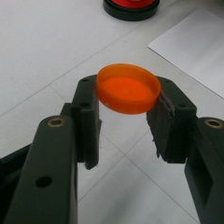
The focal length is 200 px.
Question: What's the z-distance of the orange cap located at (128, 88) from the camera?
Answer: 4.1 inches

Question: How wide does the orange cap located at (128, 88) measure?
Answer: 1.2 inches

